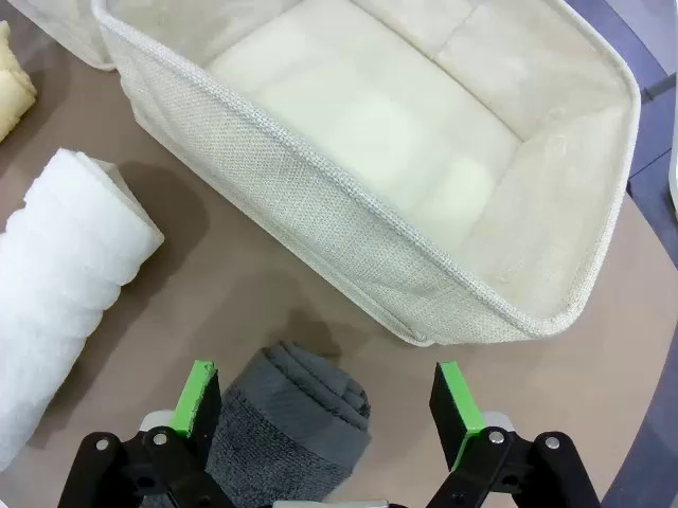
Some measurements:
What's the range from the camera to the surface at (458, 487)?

Looks like 7.6 cm.

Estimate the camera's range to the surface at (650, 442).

Roughly 114.2 cm from the viewpoint.

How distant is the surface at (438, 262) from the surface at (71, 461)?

roughly 27.3 cm

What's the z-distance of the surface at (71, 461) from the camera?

Estimated at 19.7 cm.

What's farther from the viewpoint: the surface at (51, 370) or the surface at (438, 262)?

My answer is the surface at (51, 370).

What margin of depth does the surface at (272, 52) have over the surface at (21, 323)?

By about 11.4 cm.

